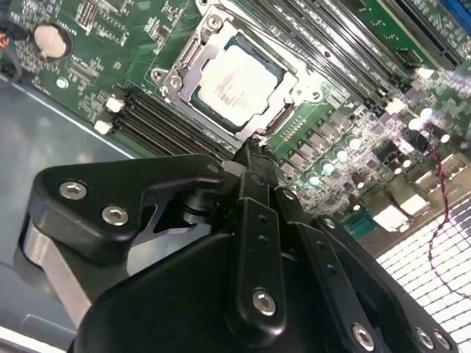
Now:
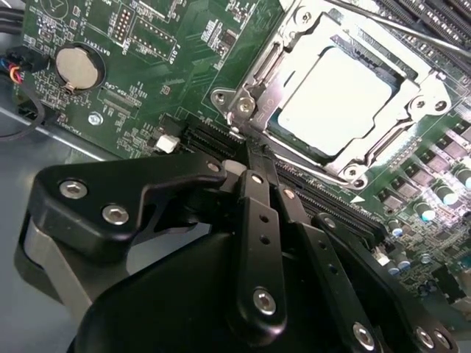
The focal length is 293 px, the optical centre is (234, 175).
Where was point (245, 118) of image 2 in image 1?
[175, 91]
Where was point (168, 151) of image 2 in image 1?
[115, 111]
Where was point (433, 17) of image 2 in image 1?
[303, 31]
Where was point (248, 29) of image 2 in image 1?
[177, 26]
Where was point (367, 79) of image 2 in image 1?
[259, 69]
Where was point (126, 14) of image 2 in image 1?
[90, 6]
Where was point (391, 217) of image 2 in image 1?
[291, 183]
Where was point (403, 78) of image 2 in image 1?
[286, 71]
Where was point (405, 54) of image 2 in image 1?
[288, 56]
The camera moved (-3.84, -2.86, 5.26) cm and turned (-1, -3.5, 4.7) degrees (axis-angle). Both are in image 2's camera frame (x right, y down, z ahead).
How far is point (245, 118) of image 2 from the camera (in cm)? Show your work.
Match in image 1: (175, 91)
Lens distortion: small
With the camera's turn undone = (175, 91) rotated by (1, 3.5, -4.7) degrees = (186, 91)
Shift in x = 186 - 245 = -59 px
Pixels from centre = 186 - 234 = -48 px
Depth = (focal length · move right - pixels from centre · move ahead) / shift = (293 · (-3.84) - (-48) · 5.26) / (-59) = (-1125.12 - (-252.48)) / (-59) = -872.64 / (-59) = 14.8 cm
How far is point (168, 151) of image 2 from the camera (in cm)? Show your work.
Match in image 1: (115, 111)
Lens distortion: small
With the camera's turn undone = (115, 111) rotated by (1, 3.5, -4.7) degrees = (130, 116)
Shift in x = 130 - 168 = -38 px
Pixels from centre = 130 - 234 = -104 px
Depth = (focal length · move right - pixels from centre · move ahead) / shift = (293 · (-3.84) - (-104) · 5.26) / (-38) = (-1125.12 - (-547.04)) / (-38) = -578.08 / (-38) = 15.2 cm
